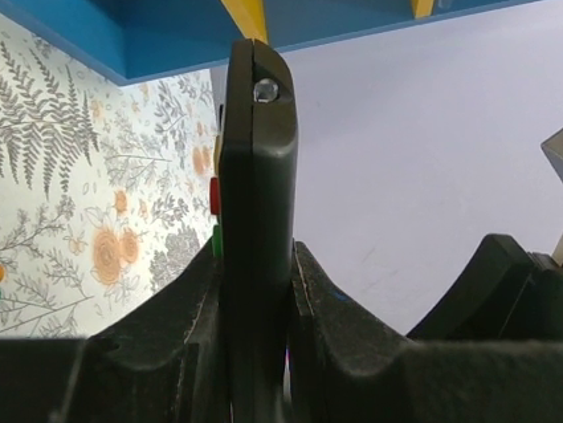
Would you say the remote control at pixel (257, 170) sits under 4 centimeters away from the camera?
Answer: no
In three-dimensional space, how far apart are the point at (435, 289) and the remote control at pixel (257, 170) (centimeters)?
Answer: 73.3 centimeters
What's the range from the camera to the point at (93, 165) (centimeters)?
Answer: 40.2 centimeters
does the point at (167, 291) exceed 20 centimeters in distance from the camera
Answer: no
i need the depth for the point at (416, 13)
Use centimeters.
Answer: 40.5 centimeters
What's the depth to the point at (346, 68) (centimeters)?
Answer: 80.0 centimeters
